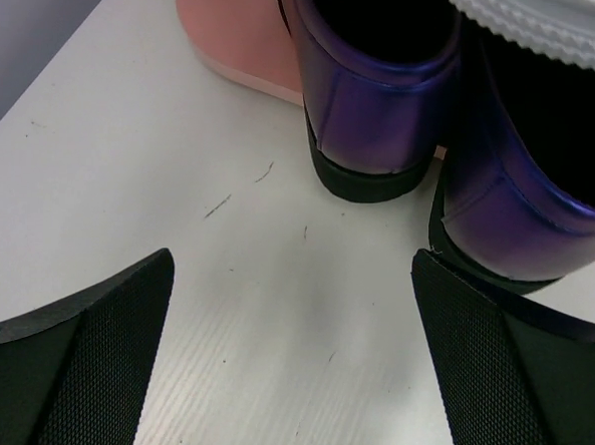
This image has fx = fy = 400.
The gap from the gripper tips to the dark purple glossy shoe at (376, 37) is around 10 cm.
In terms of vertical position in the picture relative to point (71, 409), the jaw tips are further up.
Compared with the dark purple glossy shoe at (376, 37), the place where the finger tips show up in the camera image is lower.
